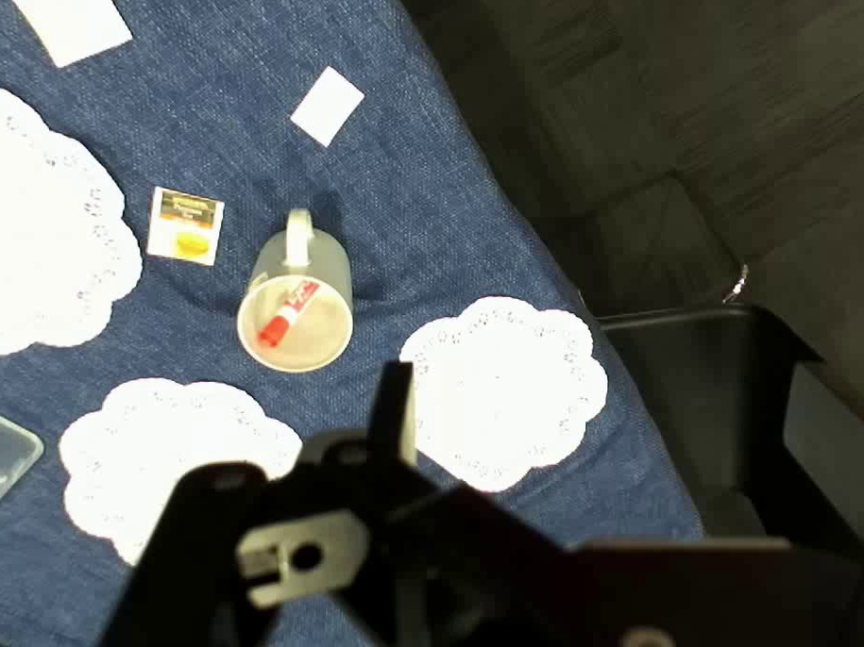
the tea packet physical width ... 2.4 inches
